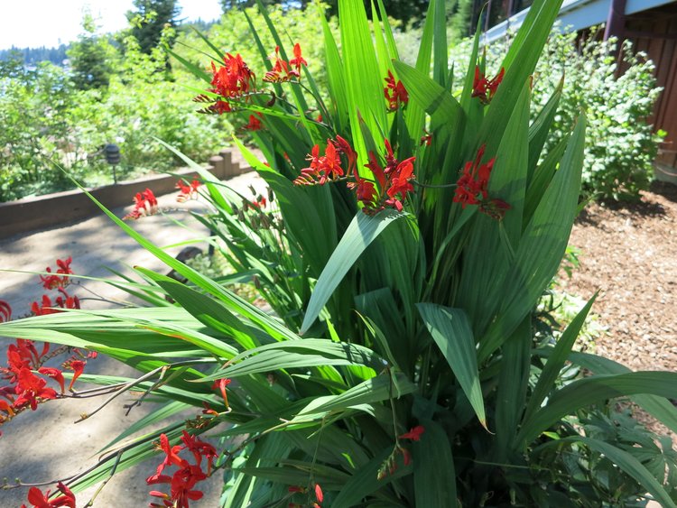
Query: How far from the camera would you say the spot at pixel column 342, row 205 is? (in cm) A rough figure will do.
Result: Roughly 149 cm from the viewpoint.
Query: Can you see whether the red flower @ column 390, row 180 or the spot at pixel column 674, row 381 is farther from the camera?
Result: That would be the red flower @ column 390, row 180.
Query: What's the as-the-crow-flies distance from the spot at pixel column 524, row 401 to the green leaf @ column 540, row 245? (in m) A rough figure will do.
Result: They're about 0.30 m apart.
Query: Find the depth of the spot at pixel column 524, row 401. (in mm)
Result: Roughly 1292 mm from the viewpoint.
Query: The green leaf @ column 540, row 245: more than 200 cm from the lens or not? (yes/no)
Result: no
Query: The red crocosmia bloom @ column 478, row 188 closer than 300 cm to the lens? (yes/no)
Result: yes
